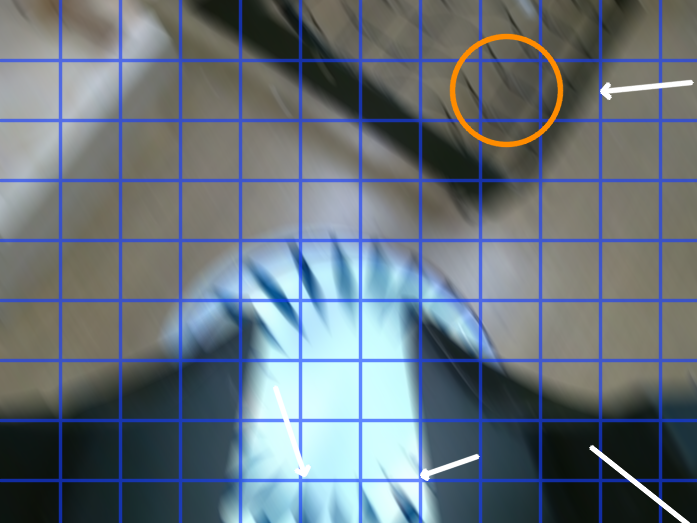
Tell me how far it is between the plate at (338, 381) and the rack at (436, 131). About 17.0 cm.
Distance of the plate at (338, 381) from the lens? About 26.8 cm.
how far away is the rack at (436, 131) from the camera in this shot About 26.9 cm.
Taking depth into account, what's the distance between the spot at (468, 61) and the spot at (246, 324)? About 33.3 cm.
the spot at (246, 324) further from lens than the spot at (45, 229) No.
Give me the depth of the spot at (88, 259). About 29.9 cm.
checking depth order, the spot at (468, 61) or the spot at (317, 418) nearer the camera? The spot at (317, 418).
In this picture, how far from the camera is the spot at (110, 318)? About 29.5 cm.
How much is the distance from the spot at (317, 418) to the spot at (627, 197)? About 31.8 cm.
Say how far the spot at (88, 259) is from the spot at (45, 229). About 3.3 cm.
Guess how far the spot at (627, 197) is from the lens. About 36.4 cm.
